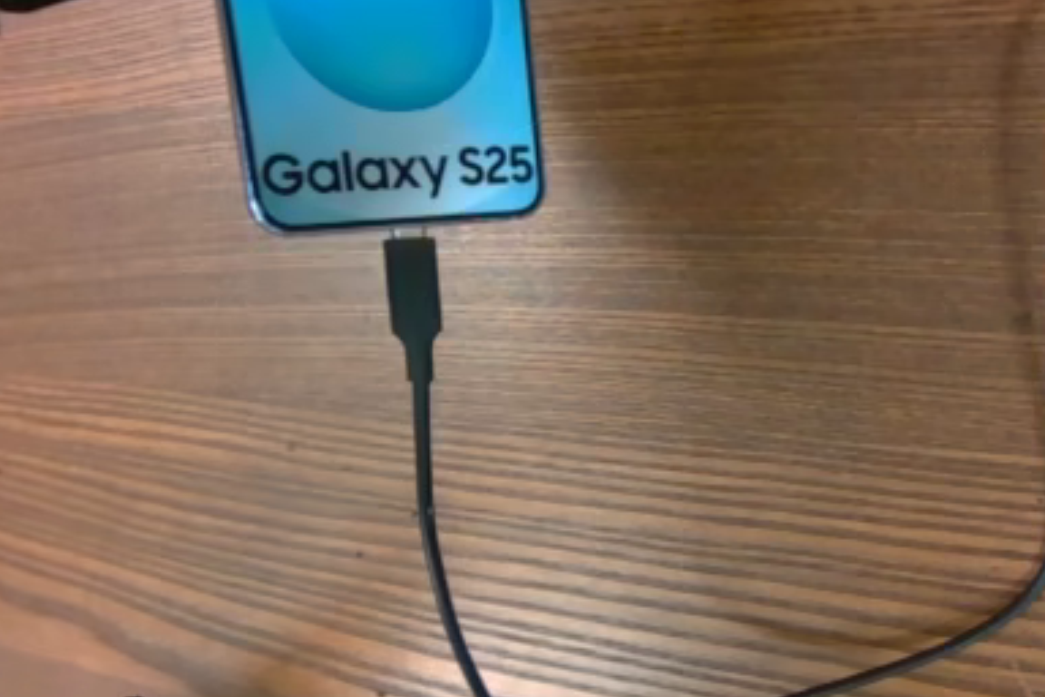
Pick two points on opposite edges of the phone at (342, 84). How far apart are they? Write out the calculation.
True size ≈ 6.7 cm
Edge pixels: (235, 94), (531, 68)
Size in pixels = √((531 − 235)² + (94 − 68)²) = 297 px
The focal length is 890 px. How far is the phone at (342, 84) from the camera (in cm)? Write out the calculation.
Depth = focal length × true size / size in pixels = 890 × 6.7 / 297 = 20.1 cm
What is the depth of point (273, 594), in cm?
38.6
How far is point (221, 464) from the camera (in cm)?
38.4
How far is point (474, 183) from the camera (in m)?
0.210
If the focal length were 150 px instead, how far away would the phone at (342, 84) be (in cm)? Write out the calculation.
Depth = focal length × true size / size in pixels = 150 × 6.7 / 297 = 3.4 cm
